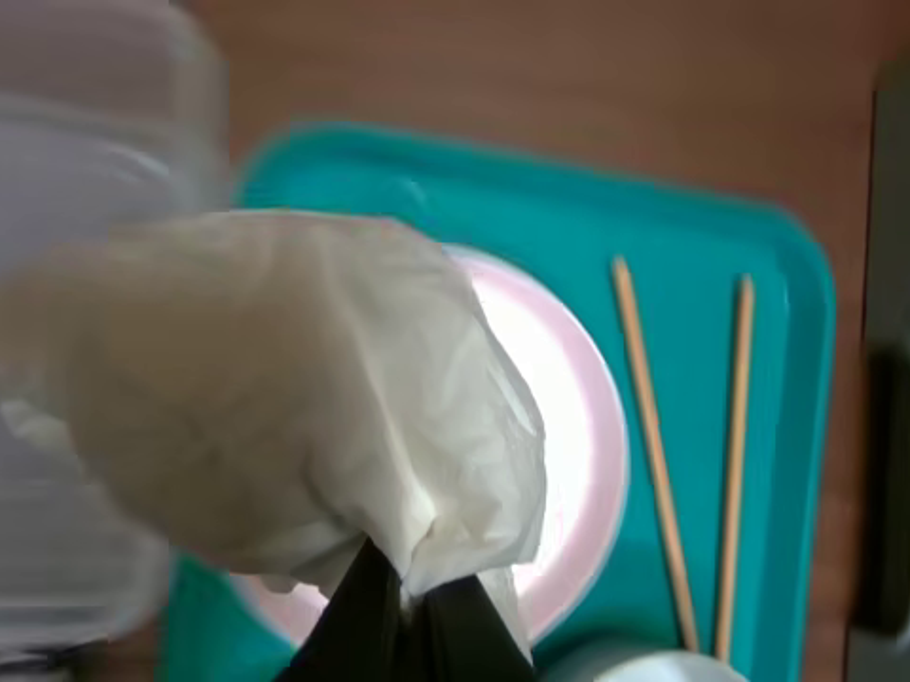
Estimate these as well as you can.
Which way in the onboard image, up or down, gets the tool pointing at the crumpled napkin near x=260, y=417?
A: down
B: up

B

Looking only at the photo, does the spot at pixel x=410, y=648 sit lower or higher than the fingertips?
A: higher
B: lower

B

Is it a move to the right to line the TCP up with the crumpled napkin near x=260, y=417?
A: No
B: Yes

A

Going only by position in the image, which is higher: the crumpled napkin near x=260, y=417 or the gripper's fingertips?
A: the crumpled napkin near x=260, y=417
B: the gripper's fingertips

A

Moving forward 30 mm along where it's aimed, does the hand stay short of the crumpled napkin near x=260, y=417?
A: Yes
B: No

B

